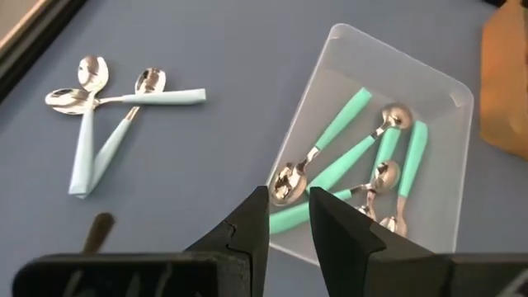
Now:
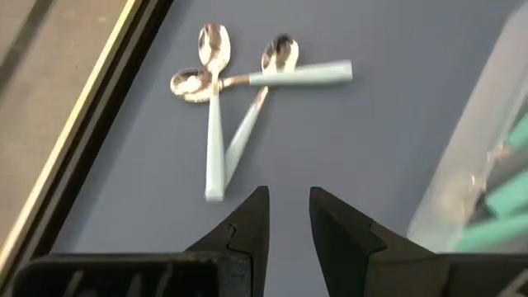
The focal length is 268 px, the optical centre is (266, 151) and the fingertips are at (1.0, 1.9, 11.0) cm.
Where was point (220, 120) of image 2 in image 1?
[92, 130]
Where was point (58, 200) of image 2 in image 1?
out of view
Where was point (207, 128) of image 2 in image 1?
[80, 137]
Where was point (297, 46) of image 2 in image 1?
[164, 75]
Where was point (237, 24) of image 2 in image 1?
[116, 57]
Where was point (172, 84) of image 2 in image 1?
[47, 98]
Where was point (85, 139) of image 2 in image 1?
out of view
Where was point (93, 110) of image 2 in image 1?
out of view
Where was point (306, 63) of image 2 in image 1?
[172, 90]
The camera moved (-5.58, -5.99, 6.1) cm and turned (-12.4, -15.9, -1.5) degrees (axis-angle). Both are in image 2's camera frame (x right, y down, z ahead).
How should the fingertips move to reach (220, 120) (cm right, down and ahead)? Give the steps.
Same point in image 1: (92, 130)
Lens distortion: small
Without the rotation = (92, 130) rotated by (12.4, 15.9, 1.5) degrees = (180, 73)
Shift in y = 73 - 120 = -47 px
Pixels from centre = 73 - 151 = -78 px
Depth = (focal length · move down - pixels from centre · move ahead) / shift = (268 · (-5.99) - (-78) · 6.1) / (-47) = (-1605.32 - (-475.8)) / (-47) = -1129.52 / (-47) = 24.0 cm
Right of the camera = (x - centre x) · depth / focal length = (220 - 266) · 24.0 / 268 = -4.1 cm
Down from the camera = (y - centre y) · depth / focal length = (120 - 151) · 24.0 / 268 = -2.8 cm
From the fingertips = (right, down, depth) - fingertips = (-4.1, -2.8, 24.0) - (1.0, 1.9, 11.0) = (-5.1, -4.7, 13.0) cm
Between the fingers? no
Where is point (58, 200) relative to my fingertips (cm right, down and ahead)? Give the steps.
Same point in image 1: out of view, so can't triangulate
Depth by eye ≈ 23.2 cm
Right of the camera ≈ -18.2 cm
Down from the camera ≈ 4.4 cm
From the fingertips = (right, down, depth) - fingertips = (-18.2, 4.4, 23.2) - (1.0, 1.9, 11.0) = (-19.2, 2.5, 12.2) cm
Between the fingers? no
